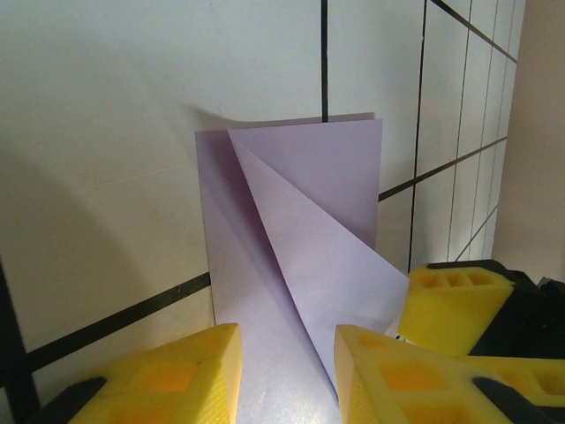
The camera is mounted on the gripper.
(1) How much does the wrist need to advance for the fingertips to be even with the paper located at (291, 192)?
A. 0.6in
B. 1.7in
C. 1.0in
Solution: C
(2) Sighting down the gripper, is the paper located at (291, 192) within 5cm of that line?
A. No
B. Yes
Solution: B
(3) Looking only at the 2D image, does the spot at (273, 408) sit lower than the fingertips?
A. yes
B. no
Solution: A
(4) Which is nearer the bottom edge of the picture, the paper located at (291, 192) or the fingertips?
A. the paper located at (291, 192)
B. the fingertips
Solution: B
